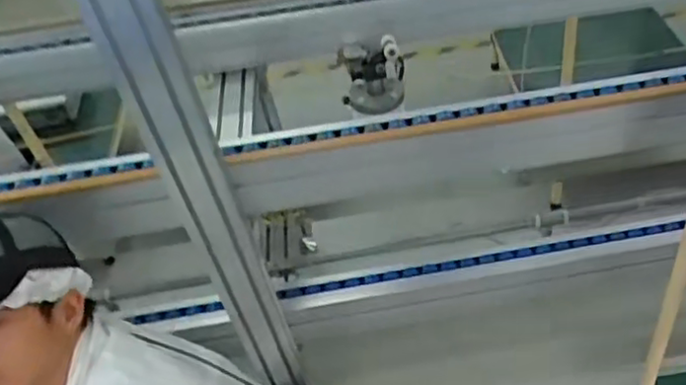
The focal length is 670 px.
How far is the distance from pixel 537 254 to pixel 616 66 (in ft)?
1.715

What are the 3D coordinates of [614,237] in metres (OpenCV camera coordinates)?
(0.521, 0.086, 1.219)

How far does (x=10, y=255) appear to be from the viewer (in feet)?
2.866

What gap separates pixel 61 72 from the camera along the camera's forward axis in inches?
52.63

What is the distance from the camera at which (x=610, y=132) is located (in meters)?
0.969

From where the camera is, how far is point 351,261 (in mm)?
1421

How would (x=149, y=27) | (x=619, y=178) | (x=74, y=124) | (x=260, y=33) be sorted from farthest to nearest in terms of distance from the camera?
(x=74, y=124) > (x=619, y=178) > (x=260, y=33) > (x=149, y=27)

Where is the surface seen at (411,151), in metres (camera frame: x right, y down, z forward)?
(0.104, -0.061, 0.992)

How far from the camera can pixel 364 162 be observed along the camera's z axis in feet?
3.252

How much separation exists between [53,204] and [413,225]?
739 mm

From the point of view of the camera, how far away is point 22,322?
0.888 metres

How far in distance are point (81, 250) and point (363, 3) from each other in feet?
2.696

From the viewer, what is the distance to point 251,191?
40.72 inches

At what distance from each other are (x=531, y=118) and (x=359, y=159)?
26.0 cm

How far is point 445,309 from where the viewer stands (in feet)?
4.170

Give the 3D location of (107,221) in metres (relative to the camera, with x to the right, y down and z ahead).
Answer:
(-0.349, 0.045, 1.059)

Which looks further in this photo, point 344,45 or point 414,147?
point 344,45

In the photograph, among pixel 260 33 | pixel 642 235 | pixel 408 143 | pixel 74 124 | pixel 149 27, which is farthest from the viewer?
pixel 74 124

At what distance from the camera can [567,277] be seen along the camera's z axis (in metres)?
1.200

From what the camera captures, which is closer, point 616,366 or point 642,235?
point 642,235

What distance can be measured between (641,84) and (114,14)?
73.2 cm

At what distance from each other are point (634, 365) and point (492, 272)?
1.530ft

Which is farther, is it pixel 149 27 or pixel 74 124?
pixel 74 124
